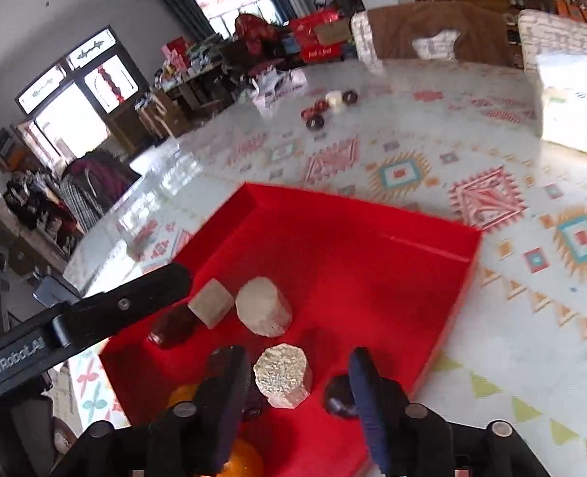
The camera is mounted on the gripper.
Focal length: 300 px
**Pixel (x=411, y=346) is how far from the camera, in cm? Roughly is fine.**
16 centimeters

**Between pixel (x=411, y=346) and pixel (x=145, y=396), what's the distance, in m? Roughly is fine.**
0.21 meters

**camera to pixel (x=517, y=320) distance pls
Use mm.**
138 millimeters

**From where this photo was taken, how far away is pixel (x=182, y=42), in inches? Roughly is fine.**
131 inches

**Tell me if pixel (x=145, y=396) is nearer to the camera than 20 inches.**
Yes

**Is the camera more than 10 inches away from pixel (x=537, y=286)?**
No

